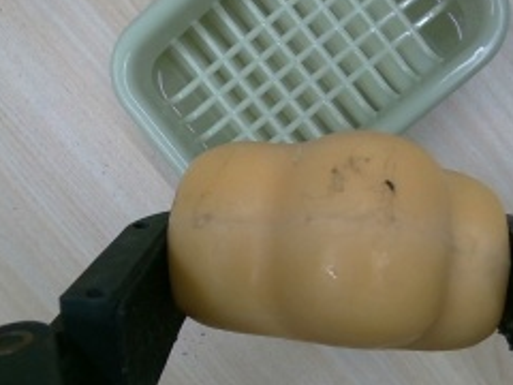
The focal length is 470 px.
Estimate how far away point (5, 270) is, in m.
0.20
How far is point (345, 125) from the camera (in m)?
0.18
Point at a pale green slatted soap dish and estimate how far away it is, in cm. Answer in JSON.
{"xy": [289, 48], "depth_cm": 17.3}
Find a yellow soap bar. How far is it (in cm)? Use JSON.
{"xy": [340, 240], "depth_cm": 6.8}
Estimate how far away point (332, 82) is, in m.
0.18
